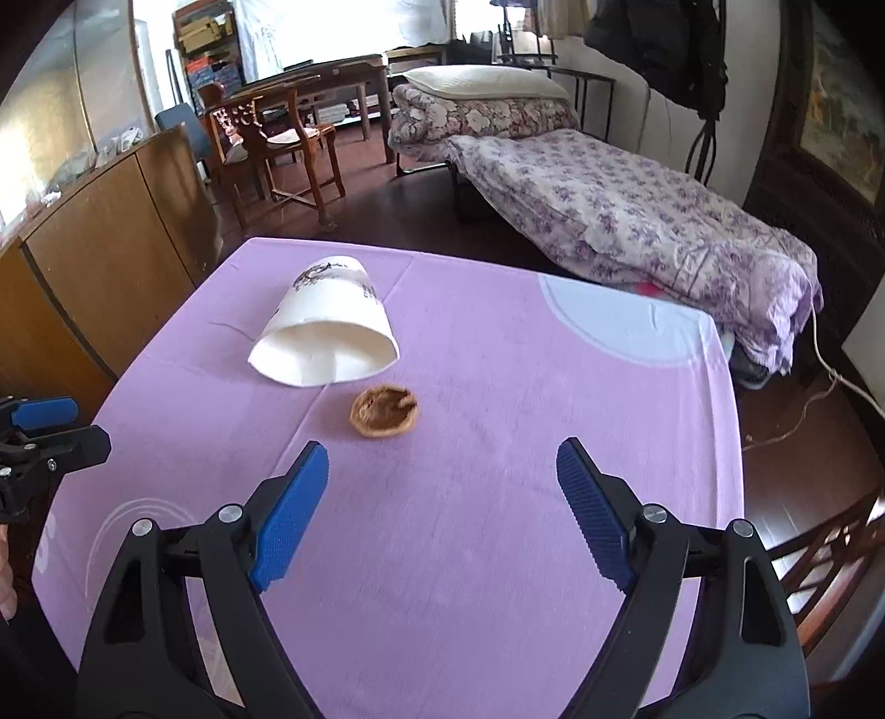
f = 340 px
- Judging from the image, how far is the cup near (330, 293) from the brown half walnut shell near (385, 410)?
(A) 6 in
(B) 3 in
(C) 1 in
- (B)
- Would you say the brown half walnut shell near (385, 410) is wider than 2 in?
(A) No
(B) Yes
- (A)
